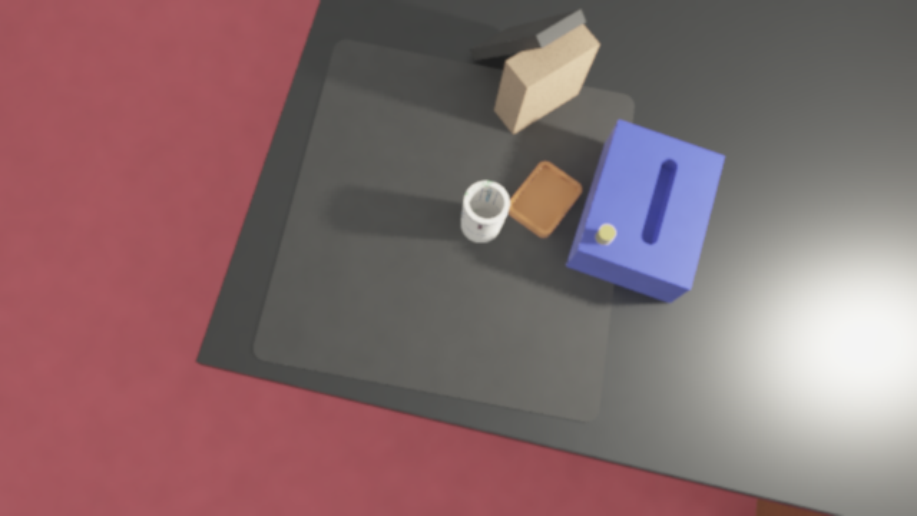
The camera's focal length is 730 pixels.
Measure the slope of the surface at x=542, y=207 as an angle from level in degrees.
0
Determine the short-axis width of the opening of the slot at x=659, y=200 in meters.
0.021
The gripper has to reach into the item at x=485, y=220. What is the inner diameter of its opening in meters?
0.043
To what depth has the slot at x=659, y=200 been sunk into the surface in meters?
0.027
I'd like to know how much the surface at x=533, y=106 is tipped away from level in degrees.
90
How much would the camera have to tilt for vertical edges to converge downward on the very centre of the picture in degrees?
18
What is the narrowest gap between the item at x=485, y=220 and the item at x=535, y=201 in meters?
0.014
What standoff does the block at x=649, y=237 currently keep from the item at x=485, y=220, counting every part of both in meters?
0.093
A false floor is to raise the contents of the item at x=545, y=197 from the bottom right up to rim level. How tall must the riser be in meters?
0.008
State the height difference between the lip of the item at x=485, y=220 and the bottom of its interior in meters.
0.073
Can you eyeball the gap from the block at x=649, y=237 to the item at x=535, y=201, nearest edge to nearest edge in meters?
0.011
